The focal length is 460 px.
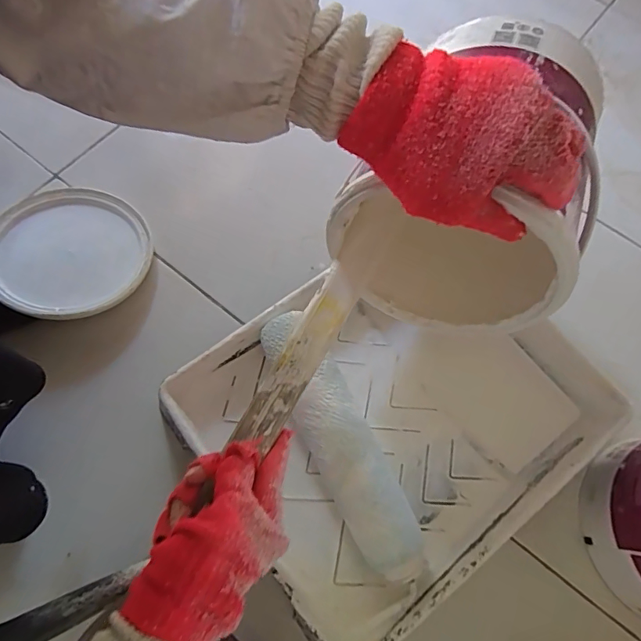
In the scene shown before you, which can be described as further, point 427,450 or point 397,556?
point 427,450

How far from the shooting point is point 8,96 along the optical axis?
596 mm

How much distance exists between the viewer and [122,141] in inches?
23.17

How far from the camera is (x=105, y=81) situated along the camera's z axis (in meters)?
0.23

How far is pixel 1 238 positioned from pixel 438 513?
0.54 meters

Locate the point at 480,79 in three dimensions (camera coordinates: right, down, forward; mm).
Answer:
(81, -124, 241)

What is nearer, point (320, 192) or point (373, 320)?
point (373, 320)

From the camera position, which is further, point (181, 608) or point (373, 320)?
point (373, 320)

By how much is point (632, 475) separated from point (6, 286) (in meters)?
0.63

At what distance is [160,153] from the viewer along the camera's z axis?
0.59 m

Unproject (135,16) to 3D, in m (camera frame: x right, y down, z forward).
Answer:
(-0.088, -0.144, 0.212)

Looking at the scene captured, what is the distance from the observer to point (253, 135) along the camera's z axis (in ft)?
0.90

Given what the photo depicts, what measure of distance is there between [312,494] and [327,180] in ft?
1.18

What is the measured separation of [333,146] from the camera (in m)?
0.55

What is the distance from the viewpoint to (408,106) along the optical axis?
0.24 meters

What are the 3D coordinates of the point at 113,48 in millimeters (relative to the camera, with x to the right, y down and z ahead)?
(-104, -136, 221)

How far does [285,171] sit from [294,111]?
31.4 cm

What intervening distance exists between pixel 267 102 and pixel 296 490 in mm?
322

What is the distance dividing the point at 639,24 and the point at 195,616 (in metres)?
1.03

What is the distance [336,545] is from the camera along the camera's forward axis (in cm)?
41.3

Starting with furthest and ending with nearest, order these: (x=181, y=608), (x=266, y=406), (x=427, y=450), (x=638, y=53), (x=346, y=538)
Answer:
(x=638, y=53) > (x=427, y=450) > (x=346, y=538) > (x=266, y=406) > (x=181, y=608)

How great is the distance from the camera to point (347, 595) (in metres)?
0.39

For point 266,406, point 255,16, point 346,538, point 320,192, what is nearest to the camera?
point 255,16
